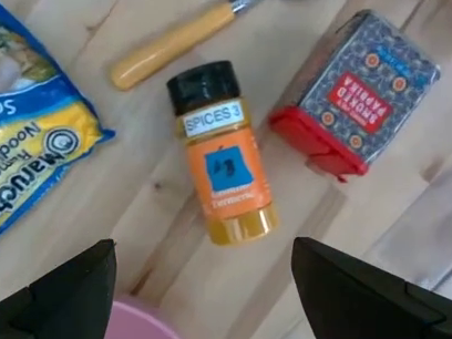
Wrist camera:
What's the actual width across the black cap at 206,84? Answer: about 24 mm
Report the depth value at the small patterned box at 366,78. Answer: about 217 mm
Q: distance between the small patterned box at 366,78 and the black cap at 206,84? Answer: about 97 mm
